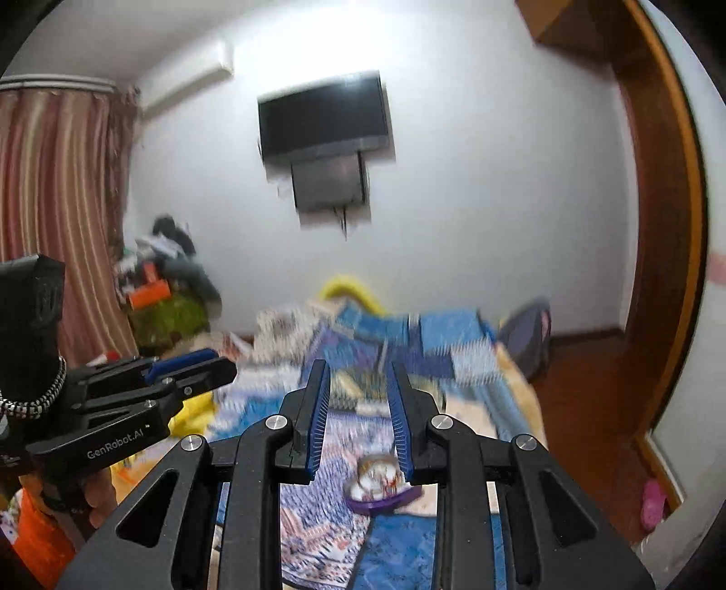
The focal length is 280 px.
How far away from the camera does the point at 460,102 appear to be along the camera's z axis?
1.199 m

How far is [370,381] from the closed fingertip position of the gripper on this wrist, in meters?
0.432

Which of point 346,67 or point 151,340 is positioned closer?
point 346,67

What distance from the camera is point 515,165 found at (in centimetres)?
126.3

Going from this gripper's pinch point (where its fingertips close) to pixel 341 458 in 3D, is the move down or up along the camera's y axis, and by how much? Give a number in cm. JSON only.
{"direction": "down", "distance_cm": 21.0}

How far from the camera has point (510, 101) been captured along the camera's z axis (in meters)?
1.130

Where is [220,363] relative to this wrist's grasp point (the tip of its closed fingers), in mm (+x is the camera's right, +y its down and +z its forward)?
(-84, 3, 29)

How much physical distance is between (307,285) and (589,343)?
202.2cm

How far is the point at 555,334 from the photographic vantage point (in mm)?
1536

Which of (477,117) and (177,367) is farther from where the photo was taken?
(477,117)

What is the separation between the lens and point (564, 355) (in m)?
1.420

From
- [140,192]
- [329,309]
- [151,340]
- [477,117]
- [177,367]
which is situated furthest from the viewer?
[140,192]

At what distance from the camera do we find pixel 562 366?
52.34 inches

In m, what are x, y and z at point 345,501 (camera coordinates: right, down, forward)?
(-0.012, 0.266, 0.303)

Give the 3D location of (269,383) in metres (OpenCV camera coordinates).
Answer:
(-0.222, 0.218, 0.693)

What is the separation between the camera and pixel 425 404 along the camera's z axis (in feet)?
0.293

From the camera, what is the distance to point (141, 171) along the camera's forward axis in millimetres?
1624

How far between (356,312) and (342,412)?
0.634 m

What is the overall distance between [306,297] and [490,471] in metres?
1.706

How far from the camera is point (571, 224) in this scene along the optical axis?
129.1 centimetres

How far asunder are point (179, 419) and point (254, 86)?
1856 millimetres

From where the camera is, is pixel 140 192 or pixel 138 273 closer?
pixel 138 273

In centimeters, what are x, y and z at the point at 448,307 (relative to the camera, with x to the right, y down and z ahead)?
(56.6, 4.3, 160.5)

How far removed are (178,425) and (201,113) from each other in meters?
1.954

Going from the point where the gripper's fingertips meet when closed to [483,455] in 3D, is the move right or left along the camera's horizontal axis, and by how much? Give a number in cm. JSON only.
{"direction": "right", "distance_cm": 3.5}

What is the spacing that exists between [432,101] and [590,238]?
4.231ft

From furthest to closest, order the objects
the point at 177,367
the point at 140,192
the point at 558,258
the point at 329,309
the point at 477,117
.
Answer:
the point at 140,192
the point at 558,258
the point at 477,117
the point at 329,309
the point at 177,367
